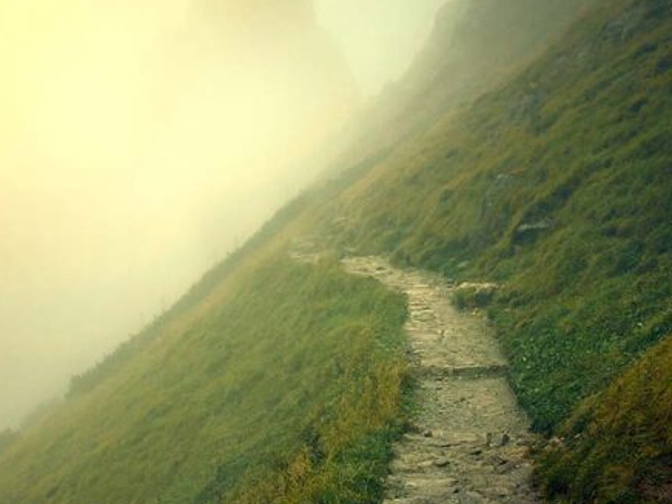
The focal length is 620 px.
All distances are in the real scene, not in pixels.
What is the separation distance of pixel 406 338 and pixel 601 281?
6450 millimetres

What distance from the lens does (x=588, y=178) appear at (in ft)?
82.3

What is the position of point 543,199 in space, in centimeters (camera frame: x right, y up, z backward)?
(871, 207, -2599)

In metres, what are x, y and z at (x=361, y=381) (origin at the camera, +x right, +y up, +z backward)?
(0.78, -3.92, -18.16)

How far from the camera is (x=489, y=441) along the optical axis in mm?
13107

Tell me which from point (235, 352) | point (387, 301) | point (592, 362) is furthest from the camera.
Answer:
point (235, 352)

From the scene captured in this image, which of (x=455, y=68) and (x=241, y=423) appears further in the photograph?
(x=455, y=68)

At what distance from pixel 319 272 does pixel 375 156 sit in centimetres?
3450

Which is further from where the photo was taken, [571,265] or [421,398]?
[571,265]

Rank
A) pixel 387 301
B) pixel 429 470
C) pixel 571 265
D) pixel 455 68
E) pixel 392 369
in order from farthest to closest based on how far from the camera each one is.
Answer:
pixel 455 68 → pixel 387 301 → pixel 571 265 → pixel 392 369 → pixel 429 470

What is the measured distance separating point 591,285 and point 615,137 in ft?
32.9

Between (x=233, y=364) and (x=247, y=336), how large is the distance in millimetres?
2728

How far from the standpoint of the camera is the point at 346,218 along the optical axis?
145 feet

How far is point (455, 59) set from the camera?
272ft

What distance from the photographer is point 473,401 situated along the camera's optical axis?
15406 millimetres

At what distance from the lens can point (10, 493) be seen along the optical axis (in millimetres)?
32835

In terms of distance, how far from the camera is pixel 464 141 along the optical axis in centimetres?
4130

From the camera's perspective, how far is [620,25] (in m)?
36.5

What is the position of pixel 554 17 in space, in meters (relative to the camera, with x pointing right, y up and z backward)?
(22.66, 23.64, -66.62)

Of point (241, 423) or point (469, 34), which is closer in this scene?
point (241, 423)

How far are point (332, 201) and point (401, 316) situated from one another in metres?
31.1

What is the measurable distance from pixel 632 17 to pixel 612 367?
28974 mm

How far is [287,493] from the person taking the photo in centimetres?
1236
